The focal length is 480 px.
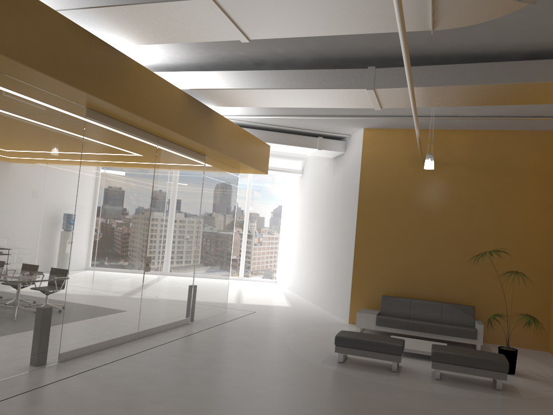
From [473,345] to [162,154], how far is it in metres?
7.11

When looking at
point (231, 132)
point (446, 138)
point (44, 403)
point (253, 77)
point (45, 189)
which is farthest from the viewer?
point (446, 138)

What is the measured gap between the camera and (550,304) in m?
9.66

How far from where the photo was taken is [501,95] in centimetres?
666

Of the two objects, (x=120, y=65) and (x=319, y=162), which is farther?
(x=319, y=162)

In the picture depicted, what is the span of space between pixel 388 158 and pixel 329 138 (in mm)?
2112

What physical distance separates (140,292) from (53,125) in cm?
310

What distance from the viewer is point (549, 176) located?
9.85 metres

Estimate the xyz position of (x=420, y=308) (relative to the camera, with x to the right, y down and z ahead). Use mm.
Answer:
(3010, 2118, 10017)

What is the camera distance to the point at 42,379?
212 inches

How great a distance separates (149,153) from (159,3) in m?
3.13

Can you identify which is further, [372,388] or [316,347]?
[316,347]

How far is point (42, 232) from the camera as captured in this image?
568cm

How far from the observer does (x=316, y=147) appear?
1211 centimetres

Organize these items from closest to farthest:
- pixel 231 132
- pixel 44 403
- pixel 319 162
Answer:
pixel 44 403
pixel 231 132
pixel 319 162

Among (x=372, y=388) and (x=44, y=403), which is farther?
(x=372, y=388)

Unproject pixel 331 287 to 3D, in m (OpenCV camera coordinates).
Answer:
(1.41, 2.05, 12.31)

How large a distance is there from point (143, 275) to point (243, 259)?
10.8 m

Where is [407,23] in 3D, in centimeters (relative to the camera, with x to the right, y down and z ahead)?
(134, -187, 488)

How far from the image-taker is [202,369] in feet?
20.8

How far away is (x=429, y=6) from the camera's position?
14.8ft

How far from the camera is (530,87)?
6.26m

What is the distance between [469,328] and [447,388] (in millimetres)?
2996
